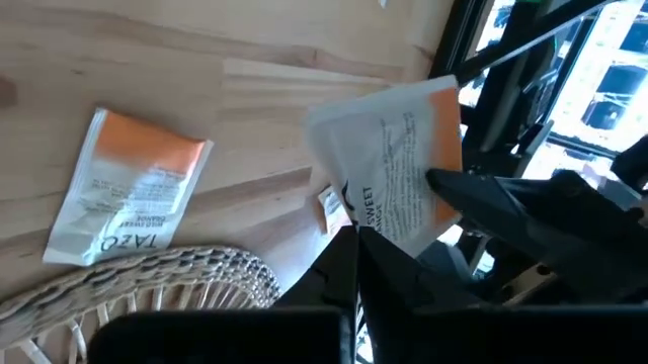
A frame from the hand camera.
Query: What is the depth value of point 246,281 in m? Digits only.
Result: 0.294
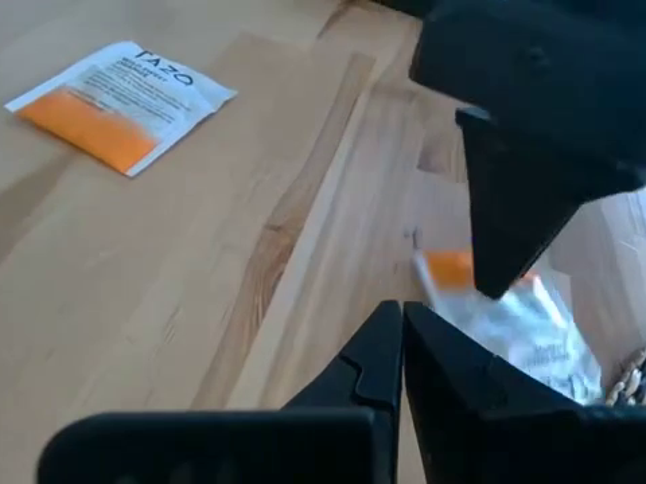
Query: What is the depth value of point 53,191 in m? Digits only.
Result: 0.189
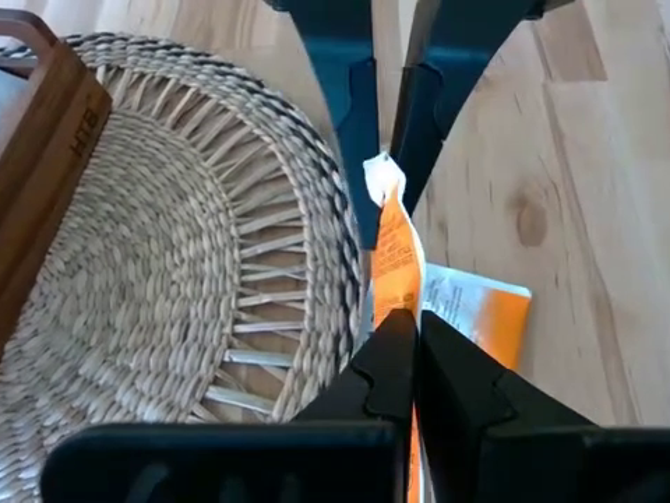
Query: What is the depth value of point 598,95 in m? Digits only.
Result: 0.268
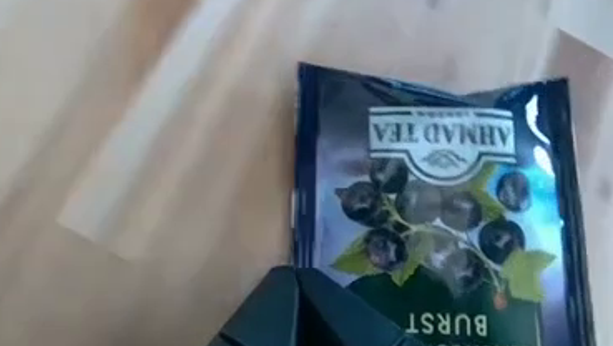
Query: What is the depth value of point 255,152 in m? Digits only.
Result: 0.119
